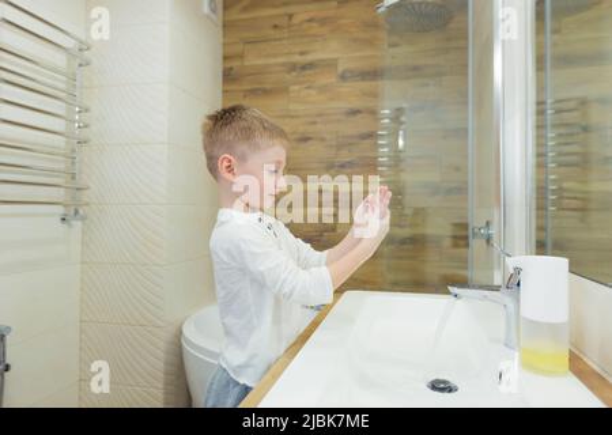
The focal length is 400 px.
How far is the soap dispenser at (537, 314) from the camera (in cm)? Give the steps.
Endpoints: (539, 255), (542, 374)
Physical span ≈ 18.3 cm
Apparent span = √((542 − 539)² + (374 − 255)²) = 119 px
Distance from the camera = focal length × physical span / apparent span = 400 × 18.3 / 119 = 61.5 cm
